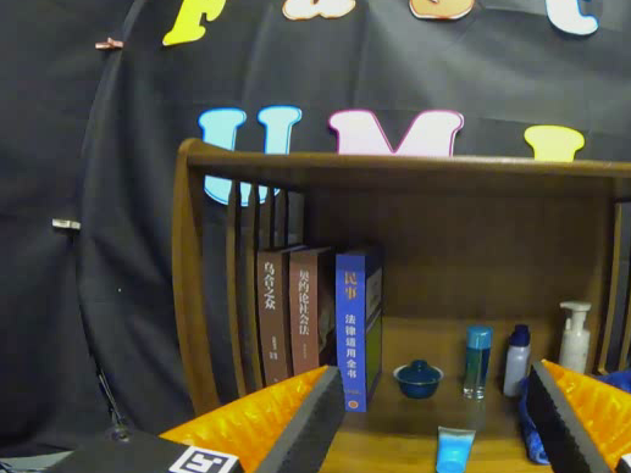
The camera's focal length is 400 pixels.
does the top shelf seen at x=464, y=172 sit further than 13 cm away from the lens
=> yes
Of the two, the wooden cabinet seen at x=452, y=334 and the dark cap seen at x=520, y=337, which is closest to the camera?
=> the dark cap
Is the gap between the camera and the bench seen at x=403, y=444 smaller than 83 cm?
=> yes
Is pixel x=181, y=160 less than 50 cm out from the lens?
=> yes
Compared to the white pump bottle seen at x=575, y=339, how much farther from the lens is pixel x=283, y=109 in centimeters?
=> 54.5 cm
